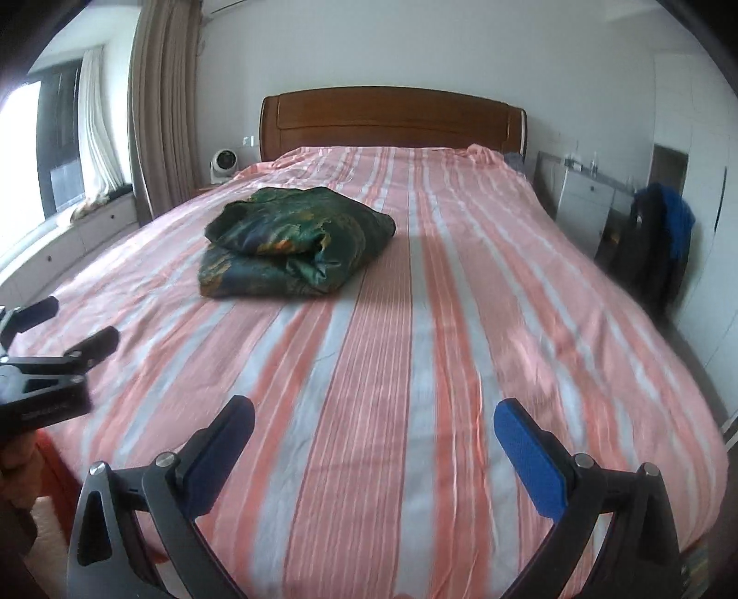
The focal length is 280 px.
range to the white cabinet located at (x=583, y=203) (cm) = 127.9
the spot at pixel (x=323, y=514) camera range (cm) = 18.6
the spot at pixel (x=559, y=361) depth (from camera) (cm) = 33.7
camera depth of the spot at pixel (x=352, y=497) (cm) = 20.0
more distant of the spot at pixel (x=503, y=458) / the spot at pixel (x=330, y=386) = spot at pixel (x=330, y=386)
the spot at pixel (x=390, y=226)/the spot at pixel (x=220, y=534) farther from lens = spot at pixel (x=390, y=226)
